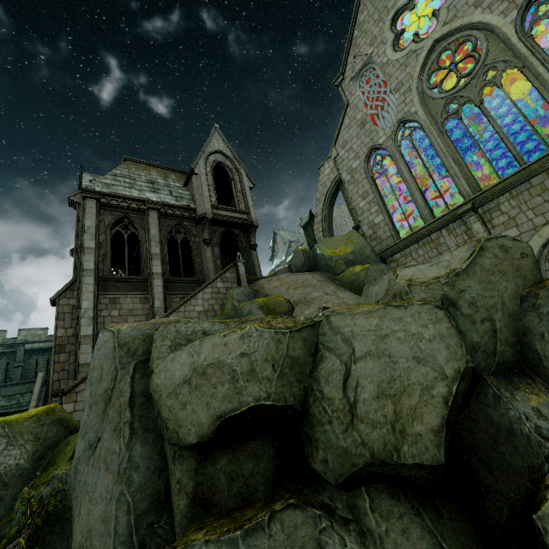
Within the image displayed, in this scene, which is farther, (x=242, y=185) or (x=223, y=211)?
(x=242, y=185)

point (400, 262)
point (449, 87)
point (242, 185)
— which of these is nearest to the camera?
point (400, 262)

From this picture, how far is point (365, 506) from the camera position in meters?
3.07

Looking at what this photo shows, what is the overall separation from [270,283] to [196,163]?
38.1 ft

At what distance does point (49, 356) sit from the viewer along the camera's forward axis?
87.3 ft

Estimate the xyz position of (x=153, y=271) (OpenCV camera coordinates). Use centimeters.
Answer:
(-702, -17, 1598)

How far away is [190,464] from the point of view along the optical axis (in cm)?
388

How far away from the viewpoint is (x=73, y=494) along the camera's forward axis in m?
5.25

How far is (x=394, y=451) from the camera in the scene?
10.1 ft

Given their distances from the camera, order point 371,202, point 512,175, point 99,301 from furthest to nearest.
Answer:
1. point 371,202
2. point 99,301
3. point 512,175

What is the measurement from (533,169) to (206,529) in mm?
15857

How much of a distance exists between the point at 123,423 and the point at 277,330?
3.53 metres

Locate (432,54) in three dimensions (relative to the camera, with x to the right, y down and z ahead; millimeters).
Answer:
(8937, -12424, 15500)

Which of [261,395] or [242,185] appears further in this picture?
[242,185]

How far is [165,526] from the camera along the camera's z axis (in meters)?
4.27

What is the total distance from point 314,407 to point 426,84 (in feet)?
63.1

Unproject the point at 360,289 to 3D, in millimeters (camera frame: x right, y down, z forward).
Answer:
(4100, 714, 13055)

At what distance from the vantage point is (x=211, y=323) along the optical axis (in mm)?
5387

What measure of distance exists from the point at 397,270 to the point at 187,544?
4369 millimetres

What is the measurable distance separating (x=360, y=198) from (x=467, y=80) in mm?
7871

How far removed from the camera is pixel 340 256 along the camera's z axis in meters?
15.9

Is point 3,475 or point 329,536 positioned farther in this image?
point 3,475

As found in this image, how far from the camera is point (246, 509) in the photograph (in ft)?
11.3
